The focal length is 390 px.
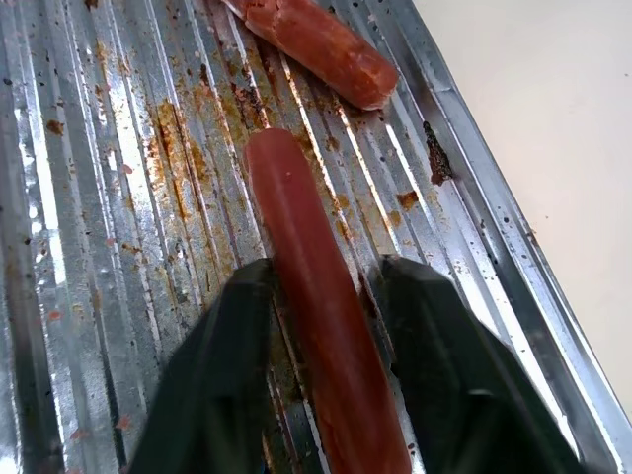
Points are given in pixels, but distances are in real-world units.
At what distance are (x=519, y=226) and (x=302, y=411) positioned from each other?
8.0 centimetres

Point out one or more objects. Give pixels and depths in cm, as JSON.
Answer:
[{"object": "brighter red sausage", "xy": [316, 297], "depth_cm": 8.8}]

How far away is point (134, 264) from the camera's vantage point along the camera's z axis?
0.103m

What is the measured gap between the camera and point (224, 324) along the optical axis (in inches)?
2.73

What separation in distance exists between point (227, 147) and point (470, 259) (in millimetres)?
78

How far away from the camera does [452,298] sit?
0.073 meters

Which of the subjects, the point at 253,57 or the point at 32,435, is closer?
the point at 32,435

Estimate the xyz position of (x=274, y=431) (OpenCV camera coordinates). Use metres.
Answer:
(-0.009, 0.047, 0.095)

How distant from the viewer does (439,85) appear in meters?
0.128

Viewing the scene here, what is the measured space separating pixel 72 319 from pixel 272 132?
0.229ft

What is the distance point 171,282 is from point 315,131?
0.204 ft

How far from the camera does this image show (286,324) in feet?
0.345

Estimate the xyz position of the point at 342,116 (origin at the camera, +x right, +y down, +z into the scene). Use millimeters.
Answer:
(10, -39, 125)

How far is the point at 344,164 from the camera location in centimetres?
12.0

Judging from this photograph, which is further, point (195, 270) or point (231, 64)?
point (231, 64)

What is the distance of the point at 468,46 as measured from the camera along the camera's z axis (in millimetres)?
131

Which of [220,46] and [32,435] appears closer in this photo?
[32,435]

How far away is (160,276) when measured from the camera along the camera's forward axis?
0.103 m
